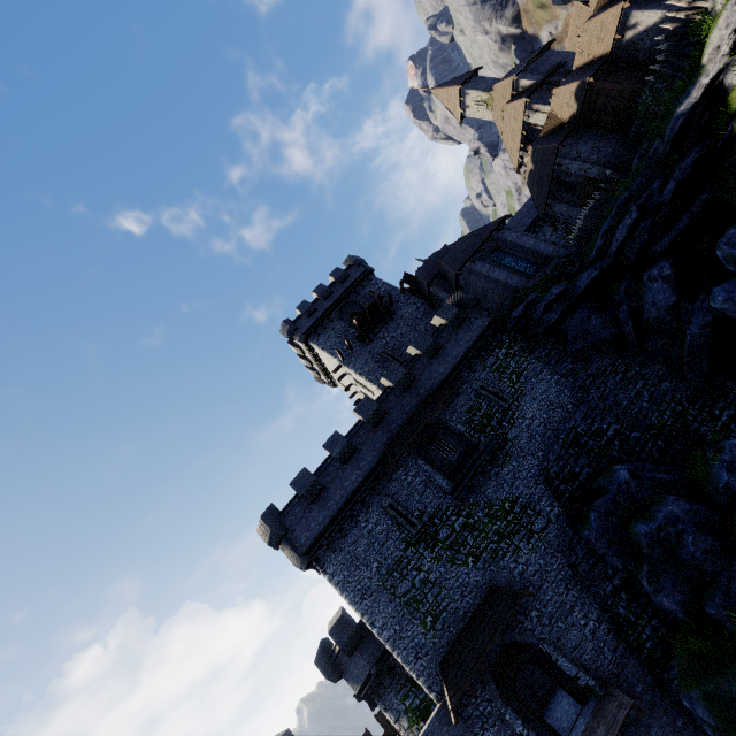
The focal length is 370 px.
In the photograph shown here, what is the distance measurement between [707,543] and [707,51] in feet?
75.5

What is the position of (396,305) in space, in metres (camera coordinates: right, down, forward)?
(2.74, -6.10, 35.81)

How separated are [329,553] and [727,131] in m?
30.8

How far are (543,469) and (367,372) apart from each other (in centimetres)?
1663

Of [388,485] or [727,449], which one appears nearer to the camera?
[727,449]

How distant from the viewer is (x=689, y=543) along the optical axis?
560 inches

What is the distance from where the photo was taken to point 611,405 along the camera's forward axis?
827 inches

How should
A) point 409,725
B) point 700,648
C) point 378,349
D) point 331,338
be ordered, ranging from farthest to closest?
point 331,338
point 378,349
point 409,725
point 700,648

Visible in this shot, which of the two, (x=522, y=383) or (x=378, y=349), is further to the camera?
(x=378, y=349)

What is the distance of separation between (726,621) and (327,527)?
56.2 ft

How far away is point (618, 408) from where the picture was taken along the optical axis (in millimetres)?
20797

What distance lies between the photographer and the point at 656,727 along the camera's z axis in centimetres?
1484

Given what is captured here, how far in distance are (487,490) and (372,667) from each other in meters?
12.4

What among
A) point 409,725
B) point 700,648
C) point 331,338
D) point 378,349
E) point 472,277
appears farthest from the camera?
point 331,338

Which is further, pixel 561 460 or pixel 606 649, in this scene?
pixel 561 460

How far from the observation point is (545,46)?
36.5 meters

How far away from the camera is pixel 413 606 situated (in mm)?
18781

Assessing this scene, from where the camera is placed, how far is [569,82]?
2872 centimetres

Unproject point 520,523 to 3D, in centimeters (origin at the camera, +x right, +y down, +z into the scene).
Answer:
(808, 826, 1952)

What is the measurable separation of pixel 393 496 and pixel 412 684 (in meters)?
10.7

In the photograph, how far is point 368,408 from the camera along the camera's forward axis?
78.1 ft

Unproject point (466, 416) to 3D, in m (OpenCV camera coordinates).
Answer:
(6.15, 3.06, 23.03)

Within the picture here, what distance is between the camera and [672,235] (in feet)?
67.4
